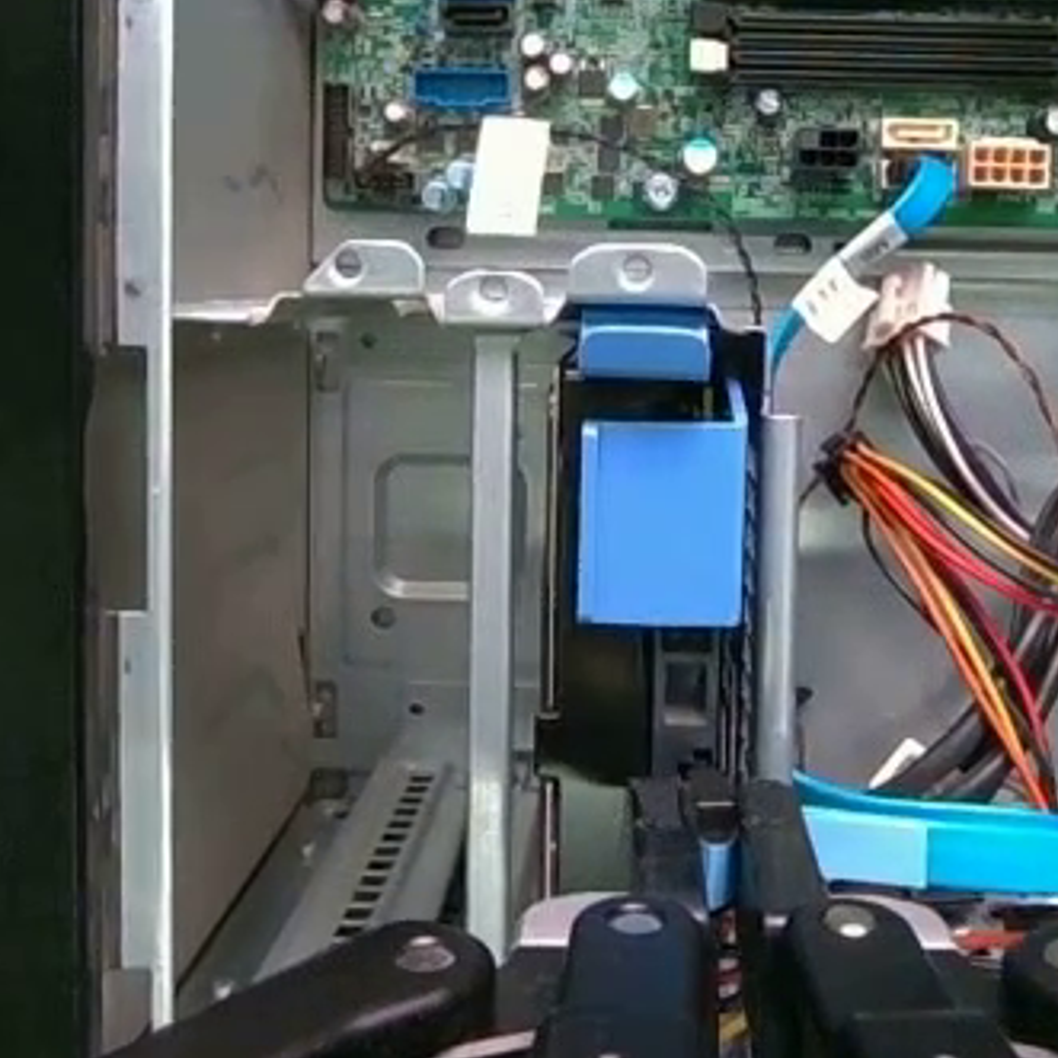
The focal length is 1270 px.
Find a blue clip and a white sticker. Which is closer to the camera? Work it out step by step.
Blue clip: pixel (899, 842), depth: about 16.9 cm
White sticker: pixel (516, 145), depth: about 24.1 cm
Depths: 16.9 < 24.1
Closer: blue clip
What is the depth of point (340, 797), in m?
0.302
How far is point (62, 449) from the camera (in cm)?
14.4
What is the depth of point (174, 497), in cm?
15.4
